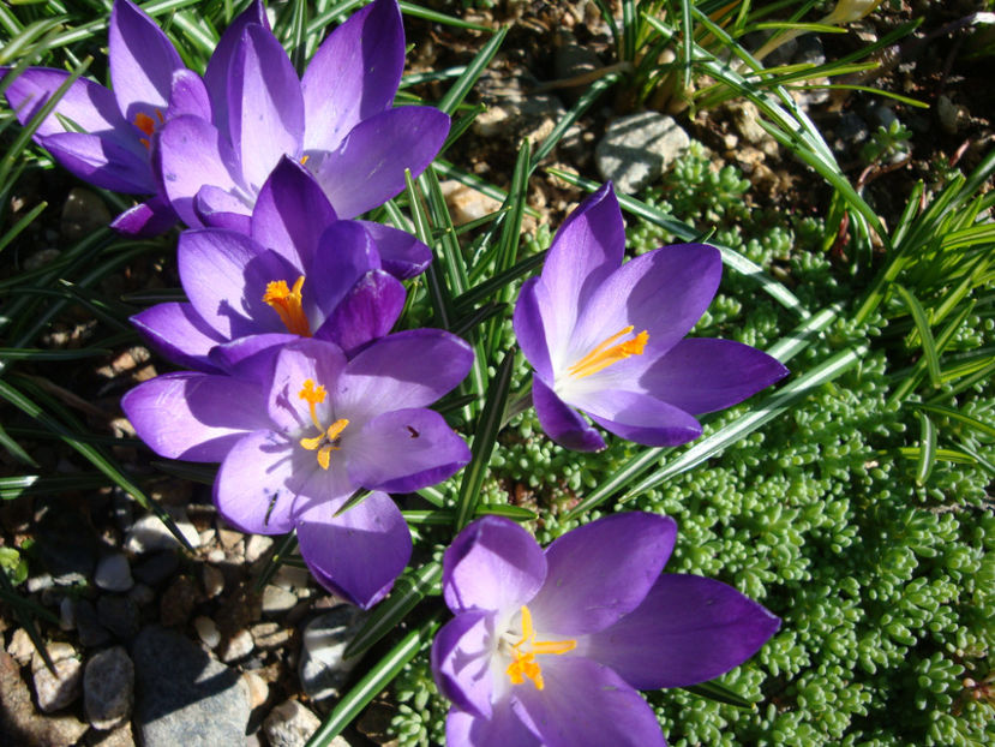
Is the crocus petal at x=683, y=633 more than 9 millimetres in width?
yes
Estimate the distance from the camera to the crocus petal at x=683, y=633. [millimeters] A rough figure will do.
189
